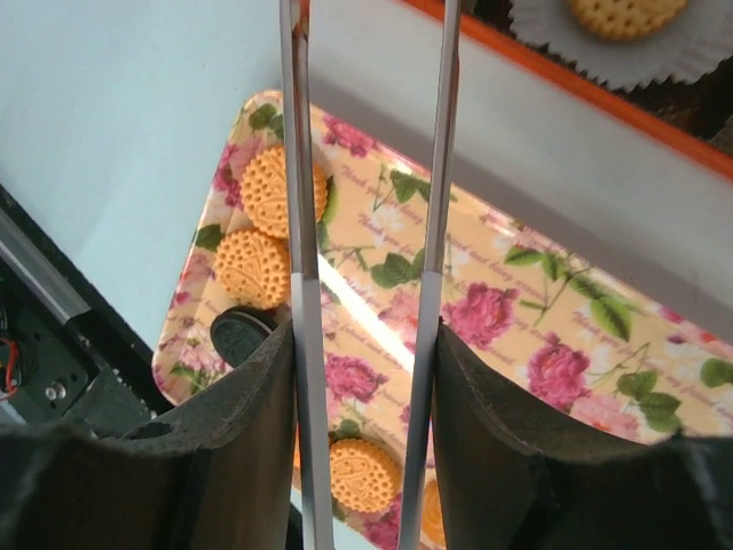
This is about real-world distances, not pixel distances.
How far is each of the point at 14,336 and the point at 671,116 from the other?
43.6cm

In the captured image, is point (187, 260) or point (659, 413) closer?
point (659, 413)

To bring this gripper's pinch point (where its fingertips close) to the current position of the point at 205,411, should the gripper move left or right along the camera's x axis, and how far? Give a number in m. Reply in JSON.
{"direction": "left", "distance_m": 0.027}

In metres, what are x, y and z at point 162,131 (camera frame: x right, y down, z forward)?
(-0.120, -0.084, 0.289)

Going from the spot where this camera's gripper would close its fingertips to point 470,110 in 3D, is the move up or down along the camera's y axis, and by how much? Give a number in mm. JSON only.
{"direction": "up", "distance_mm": 94}

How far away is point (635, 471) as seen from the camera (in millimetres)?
37

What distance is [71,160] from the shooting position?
318 mm

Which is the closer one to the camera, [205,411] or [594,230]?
[205,411]

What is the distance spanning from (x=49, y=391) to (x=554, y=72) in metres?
0.397

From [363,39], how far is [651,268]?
0.564ft

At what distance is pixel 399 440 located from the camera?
0.943 feet

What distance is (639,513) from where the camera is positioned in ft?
0.119

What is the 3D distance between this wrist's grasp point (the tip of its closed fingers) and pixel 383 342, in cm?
12.6

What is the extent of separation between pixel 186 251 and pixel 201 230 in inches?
1.38

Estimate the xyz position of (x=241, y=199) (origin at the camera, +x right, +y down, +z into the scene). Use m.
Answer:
(-0.071, -0.042, 0.280)

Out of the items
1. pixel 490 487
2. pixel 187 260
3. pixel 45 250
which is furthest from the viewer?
pixel 45 250

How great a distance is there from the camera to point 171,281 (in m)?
0.318

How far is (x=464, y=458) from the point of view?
0.273ft

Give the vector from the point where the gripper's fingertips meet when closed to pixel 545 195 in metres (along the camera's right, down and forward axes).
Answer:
(0.084, -0.054, 0.080)

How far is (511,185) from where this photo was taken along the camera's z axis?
0.764ft

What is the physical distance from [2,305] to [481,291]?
342 mm

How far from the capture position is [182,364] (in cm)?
33.1

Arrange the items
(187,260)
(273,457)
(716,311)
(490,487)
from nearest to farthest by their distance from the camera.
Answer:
1. (490,487)
2. (273,457)
3. (716,311)
4. (187,260)

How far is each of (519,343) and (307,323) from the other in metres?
0.155

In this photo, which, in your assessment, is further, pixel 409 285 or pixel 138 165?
pixel 138 165

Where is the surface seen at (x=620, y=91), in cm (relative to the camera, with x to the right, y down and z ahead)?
(9.8, -7.1, 18.9)

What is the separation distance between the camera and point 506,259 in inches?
9.43
